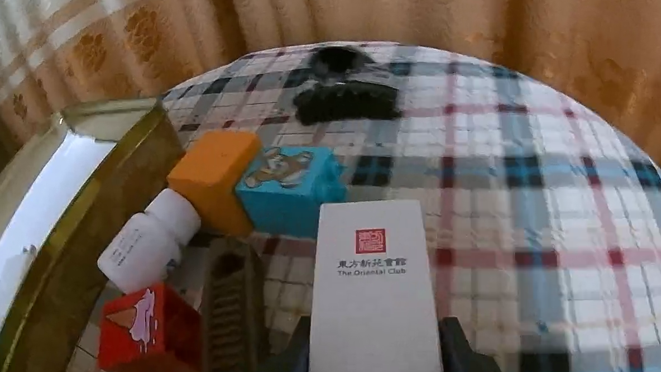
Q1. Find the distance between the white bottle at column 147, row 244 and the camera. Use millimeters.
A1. 133 mm

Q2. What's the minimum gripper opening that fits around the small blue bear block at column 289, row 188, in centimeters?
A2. 5.1 cm

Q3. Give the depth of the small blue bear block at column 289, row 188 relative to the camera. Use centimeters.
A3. 14.1 cm

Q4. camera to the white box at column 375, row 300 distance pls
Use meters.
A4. 0.109 m

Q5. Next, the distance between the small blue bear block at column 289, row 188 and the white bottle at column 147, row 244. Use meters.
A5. 0.074 m

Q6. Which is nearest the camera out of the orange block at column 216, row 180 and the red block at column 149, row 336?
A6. the red block

